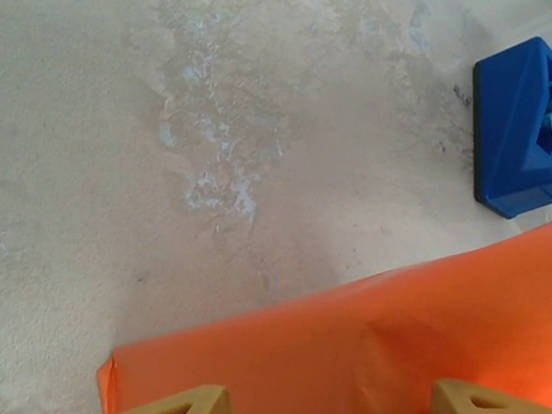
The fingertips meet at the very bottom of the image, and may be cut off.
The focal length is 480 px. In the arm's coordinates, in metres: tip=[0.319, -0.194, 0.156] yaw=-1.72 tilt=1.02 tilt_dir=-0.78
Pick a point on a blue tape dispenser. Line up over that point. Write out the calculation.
Blue tape dispenser: at (523, 126)
Going straight down, the gripper lands at: (81, 387)
Offset right in the picture ~ 0.315 m
Offset up in the picture ~ 0.217 m
Picture right, in the arm's axes = (cos(yaw), sin(yaw)) = (cos(-1.72), sin(-1.72)) = (-0.149, -0.989)
Picture up, in the arm's axes = (-sin(yaw), cos(yaw)) = (0.989, -0.149)
Move = offset right * picture right + offset up * picture up = 0.315 * (-0.149, -0.989) + 0.217 * (0.989, -0.149) = (0.168, -0.344) m
New position = tip + move = (0.319, -0.194) + (0.168, -0.344) = (0.487, -0.538) m
Length of the move = sqrt(0.168**2 + (-0.344)**2) = 0.383 m
Already lined up (within 0.02 m)? 0.383 >= 0.02, so no
